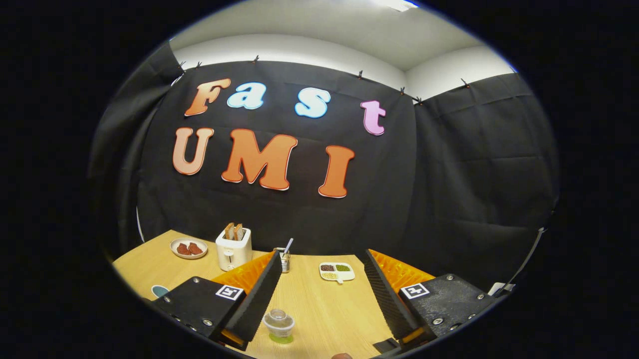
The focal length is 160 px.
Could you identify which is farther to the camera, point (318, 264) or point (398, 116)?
point (398, 116)

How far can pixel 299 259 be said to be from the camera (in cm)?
71.6

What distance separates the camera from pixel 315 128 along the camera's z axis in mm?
818

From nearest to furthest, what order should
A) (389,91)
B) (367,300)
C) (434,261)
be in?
(367,300) < (434,261) < (389,91)

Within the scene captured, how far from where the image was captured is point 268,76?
763mm

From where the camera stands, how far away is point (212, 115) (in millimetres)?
706

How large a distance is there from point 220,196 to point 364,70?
5.331ft

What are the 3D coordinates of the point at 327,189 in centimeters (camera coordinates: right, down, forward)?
(1.7, 2.2, 82.9)

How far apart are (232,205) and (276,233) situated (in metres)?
0.284

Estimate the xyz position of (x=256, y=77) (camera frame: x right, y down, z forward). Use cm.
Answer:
(-42.4, -78.8, 74.8)

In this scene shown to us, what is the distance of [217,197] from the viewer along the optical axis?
73.0 cm

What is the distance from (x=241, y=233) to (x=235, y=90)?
923mm

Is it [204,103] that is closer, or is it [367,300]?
[367,300]

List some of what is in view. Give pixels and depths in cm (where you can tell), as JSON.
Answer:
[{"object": "wooden table", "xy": [324, 304], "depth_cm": 39.6}, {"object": "green coaster", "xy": [280, 339]}, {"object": "metal utensil holder", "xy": [284, 259]}, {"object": "white toaster", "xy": [233, 249], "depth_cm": 46.0}, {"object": "divided dish", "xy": [337, 271], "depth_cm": 61.0}]

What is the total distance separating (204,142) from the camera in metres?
0.706

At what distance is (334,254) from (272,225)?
15.11 inches

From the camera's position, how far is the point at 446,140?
30.83 inches

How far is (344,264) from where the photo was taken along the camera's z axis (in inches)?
26.64
